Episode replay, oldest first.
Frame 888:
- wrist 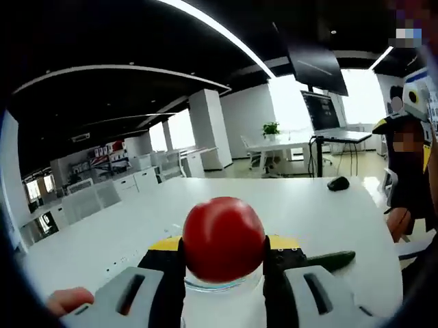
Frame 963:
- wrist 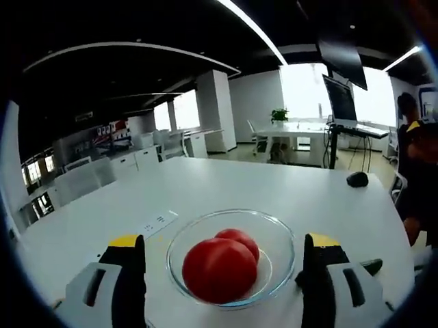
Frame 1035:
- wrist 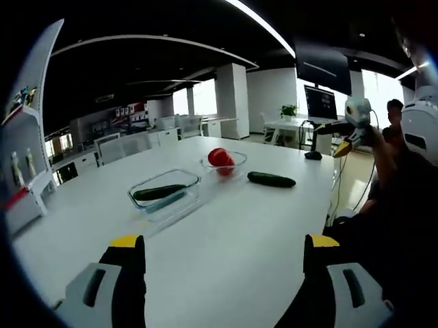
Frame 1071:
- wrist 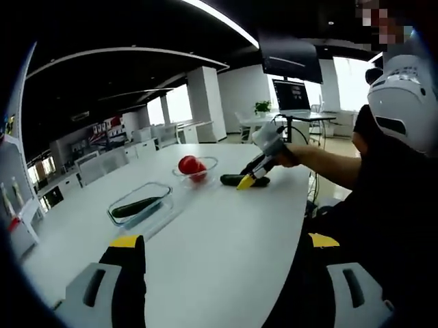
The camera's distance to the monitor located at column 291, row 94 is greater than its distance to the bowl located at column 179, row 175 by 1.2 ft.
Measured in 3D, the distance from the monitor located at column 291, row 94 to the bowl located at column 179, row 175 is 2.9 ft.
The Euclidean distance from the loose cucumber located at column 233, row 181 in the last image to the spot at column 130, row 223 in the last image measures 1.1 ft.
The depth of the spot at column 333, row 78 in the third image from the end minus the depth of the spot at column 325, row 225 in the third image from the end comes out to 0.8 ft.
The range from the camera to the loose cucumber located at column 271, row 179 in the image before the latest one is 1.4 ft.
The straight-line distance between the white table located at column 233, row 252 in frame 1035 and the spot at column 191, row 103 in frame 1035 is 20.5 ft.
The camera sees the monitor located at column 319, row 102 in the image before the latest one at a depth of 2.4 ft.
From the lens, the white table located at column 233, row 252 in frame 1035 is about 0.7 ft away.
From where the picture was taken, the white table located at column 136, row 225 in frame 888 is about 1.4 ft away.
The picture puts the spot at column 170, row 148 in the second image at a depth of 7.9 ft.
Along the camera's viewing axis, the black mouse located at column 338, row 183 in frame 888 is 1.3 ft out.
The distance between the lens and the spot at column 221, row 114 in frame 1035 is 14.7 ft.
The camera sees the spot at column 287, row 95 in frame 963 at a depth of 11.8 ft.
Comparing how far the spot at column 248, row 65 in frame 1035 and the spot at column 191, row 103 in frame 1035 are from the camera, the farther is the spot at column 191, row 103 in frame 1035.
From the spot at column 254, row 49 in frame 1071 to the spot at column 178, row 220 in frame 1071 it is 14.2 ft.
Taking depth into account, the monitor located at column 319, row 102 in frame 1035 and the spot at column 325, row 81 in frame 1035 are 0.5 ft apart.
